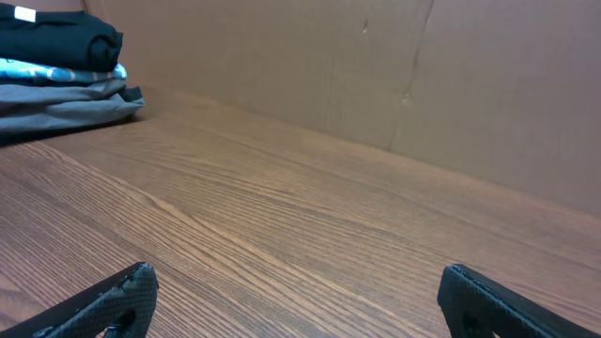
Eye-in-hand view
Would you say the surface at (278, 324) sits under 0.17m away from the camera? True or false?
False
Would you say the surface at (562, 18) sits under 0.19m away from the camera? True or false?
False
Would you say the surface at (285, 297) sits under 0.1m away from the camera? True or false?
False
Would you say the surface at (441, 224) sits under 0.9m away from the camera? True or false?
True
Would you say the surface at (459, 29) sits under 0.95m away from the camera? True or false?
True
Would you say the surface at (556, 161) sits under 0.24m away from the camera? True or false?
False
